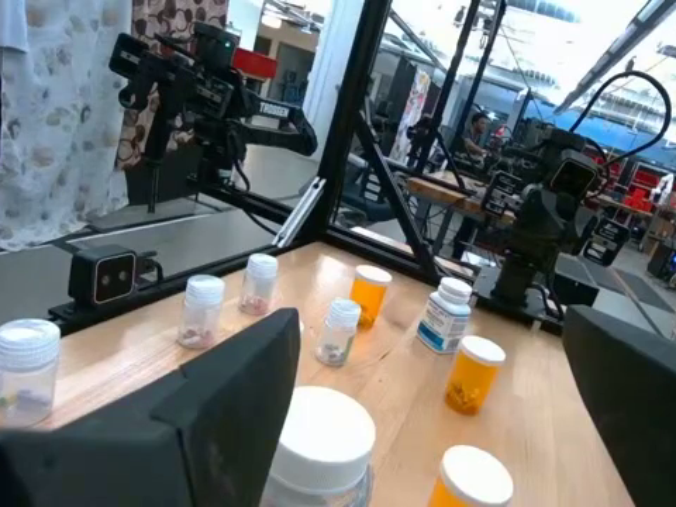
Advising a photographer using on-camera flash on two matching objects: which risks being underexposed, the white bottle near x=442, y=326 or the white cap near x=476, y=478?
the white bottle
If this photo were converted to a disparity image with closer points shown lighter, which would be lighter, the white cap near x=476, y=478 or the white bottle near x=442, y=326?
the white cap
